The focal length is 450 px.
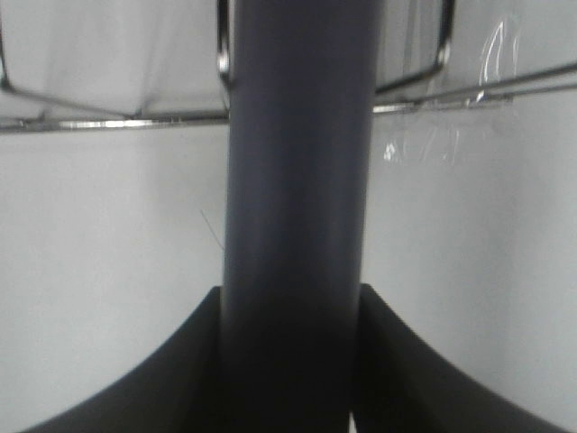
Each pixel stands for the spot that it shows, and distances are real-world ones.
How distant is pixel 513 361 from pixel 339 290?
179mm

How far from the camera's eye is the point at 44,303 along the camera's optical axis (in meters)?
0.195

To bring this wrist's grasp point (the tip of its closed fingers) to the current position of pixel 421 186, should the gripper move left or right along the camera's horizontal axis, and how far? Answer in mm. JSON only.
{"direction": "right", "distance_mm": 59}

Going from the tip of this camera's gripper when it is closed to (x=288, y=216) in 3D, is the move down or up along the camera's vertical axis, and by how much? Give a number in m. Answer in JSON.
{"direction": "up", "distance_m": 0.028}

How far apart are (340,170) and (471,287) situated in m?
0.154

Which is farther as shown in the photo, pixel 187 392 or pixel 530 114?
pixel 530 114

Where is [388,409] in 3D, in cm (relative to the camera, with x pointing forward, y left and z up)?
(8.3, -1.8, -3.8)

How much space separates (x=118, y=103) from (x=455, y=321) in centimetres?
18.0

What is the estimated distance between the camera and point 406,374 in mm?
77

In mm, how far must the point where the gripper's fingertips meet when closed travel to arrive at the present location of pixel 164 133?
100

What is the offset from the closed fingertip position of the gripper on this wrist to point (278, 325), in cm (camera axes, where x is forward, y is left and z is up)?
(-3.2, 0.2, 0.7)

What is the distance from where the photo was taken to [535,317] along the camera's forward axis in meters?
0.222

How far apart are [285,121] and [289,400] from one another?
5.5cm

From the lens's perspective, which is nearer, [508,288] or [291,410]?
[291,410]

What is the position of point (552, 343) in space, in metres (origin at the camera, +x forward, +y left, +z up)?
(0.226, -0.131, -0.070)

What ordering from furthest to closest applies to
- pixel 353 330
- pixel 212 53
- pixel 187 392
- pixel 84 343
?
pixel 84 343
pixel 212 53
pixel 353 330
pixel 187 392

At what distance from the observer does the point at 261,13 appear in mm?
86

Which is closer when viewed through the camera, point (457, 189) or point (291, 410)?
point (291, 410)

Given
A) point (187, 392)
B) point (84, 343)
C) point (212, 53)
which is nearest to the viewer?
point (187, 392)

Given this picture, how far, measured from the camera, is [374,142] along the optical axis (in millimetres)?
194

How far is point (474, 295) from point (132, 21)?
191 mm

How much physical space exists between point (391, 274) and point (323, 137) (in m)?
0.137

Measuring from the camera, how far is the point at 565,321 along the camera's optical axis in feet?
0.735

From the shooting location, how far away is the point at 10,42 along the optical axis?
0.171 meters

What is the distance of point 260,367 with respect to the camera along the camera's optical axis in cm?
9.0

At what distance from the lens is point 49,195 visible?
0.185m

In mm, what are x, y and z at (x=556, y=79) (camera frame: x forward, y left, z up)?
(196, -115, 52)
